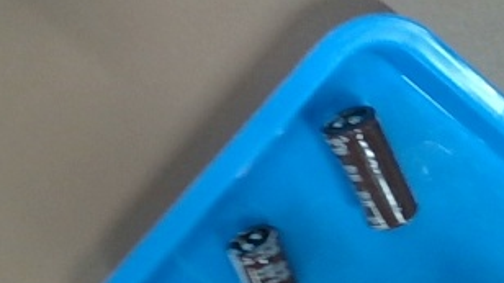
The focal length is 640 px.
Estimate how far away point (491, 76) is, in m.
0.330
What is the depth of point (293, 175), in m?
0.354
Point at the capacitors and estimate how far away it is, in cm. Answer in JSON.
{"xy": [265, 274], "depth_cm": 34.2}
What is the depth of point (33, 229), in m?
0.380
